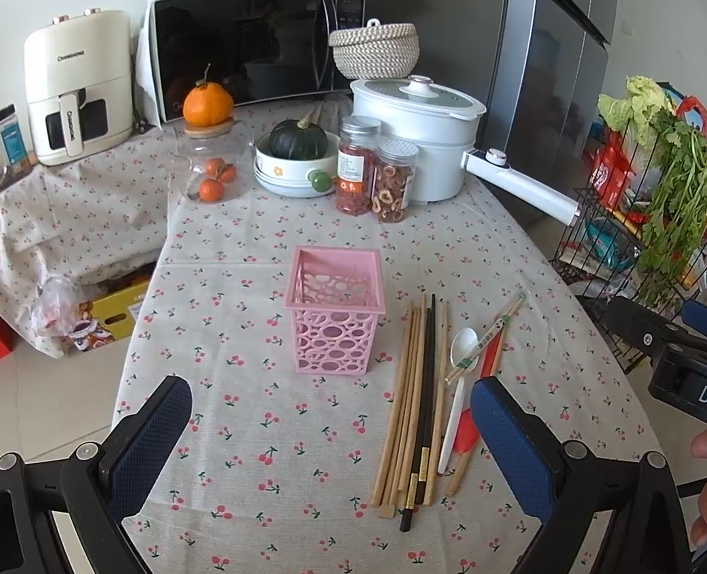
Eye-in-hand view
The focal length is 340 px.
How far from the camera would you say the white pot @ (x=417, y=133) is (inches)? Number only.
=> 17.9
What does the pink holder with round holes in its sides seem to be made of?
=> It seems to be made of plastic.
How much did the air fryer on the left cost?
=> The photo can't show what the air fryer cost, so I can't tell.
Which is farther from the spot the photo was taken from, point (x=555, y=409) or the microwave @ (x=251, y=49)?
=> microwave @ (x=251, y=49)
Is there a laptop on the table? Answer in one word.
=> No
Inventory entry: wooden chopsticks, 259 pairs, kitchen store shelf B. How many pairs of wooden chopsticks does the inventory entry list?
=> The entry lists 259 pairs of wooden chopsticks.
